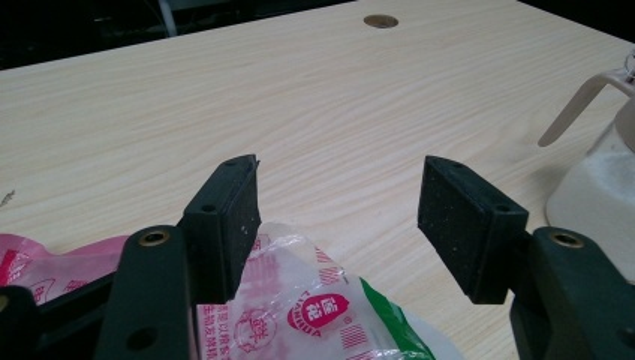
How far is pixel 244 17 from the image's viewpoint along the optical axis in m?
1.089

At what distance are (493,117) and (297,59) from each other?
222 mm

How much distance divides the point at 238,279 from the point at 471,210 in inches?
2.36

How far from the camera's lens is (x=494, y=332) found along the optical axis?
0.178 meters

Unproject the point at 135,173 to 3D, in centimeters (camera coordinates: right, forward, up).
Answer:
(-14.3, 25.5, 0.6)

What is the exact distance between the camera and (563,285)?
0.055m

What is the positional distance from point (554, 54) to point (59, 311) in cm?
52.0

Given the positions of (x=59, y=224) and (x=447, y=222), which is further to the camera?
(x=59, y=224)

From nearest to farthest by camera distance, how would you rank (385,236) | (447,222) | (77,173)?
(447,222), (385,236), (77,173)

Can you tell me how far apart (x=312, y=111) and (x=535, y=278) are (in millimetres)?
267

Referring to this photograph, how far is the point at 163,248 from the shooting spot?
6.8 centimetres

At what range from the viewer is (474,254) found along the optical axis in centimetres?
7.7

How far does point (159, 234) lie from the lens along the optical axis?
73 millimetres

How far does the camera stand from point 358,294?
0.533 ft

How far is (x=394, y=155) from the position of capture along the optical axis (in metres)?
0.272

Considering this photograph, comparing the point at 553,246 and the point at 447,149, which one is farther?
the point at 447,149

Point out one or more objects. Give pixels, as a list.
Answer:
- clear lidded jar [598, 186]

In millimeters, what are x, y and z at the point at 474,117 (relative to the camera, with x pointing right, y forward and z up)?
(150, 310, 60)
